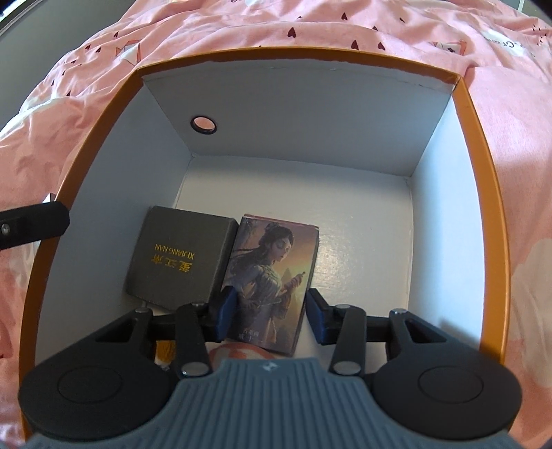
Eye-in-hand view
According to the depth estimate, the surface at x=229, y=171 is 9.0 inches from the camera.
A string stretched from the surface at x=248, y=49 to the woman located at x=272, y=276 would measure 5.6 inches.
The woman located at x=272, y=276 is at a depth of 6.7 inches.
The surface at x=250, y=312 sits 6.4 inches from the camera.
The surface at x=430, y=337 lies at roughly 2.6 inches from the camera.
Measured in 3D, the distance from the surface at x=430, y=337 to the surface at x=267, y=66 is 6.1 inches.
